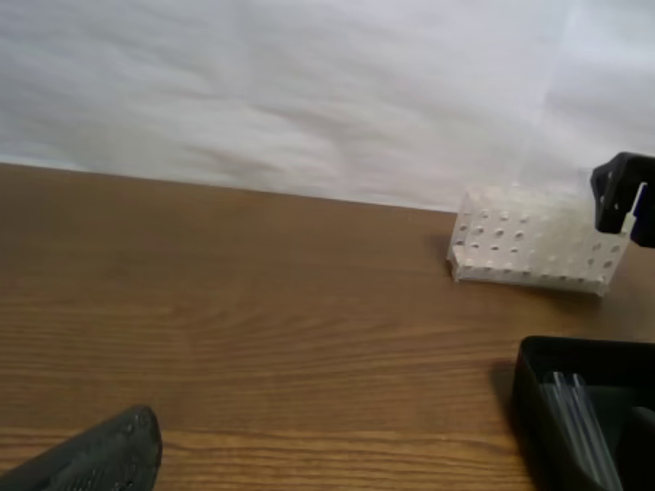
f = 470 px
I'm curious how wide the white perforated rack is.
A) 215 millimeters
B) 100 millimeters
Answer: B)
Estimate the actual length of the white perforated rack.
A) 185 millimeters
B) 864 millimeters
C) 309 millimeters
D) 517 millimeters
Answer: A)
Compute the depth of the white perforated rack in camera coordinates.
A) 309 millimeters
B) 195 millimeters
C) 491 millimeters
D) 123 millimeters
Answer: C)
